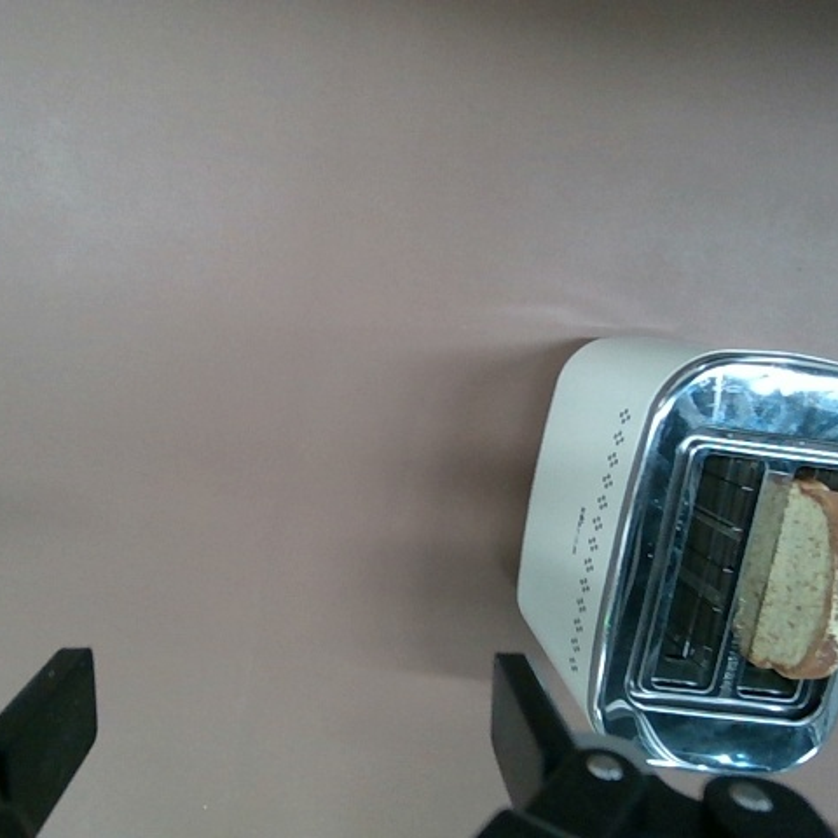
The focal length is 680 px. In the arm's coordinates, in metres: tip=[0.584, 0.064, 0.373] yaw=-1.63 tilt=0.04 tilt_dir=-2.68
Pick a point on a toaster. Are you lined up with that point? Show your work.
Toaster: at (603, 524)
Where the gripper would land: (317, 427)
Gap right in the picture ≈ 0.171 m
Gap up in the picture ≈ -0.038 m
Picture right, in the arm's axes = (cos(yaw), sin(yaw)) = (cos(-1.63), sin(-1.63)) = (-0.059, -0.998)
Picture up, in the arm's axes = (-sin(yaw), cos(yaw)) = (0.998, -0.059)
Move = gap right × picture right + gap up × picture up = 0.171 × (-0.059, -0.998) + (-0.038) × (0.998, -0.059) = (-0.048, -0.168) m
Target = tip + move = (0.584, 0.064) + (-0.048, -0.168) = (0.536, -0.104) m
Distance to move = √((-0.048)² + (-0.168)²) = 0.175 m
Lined up (within 0.02 m)? 0.175 ≥ 0.02, so no
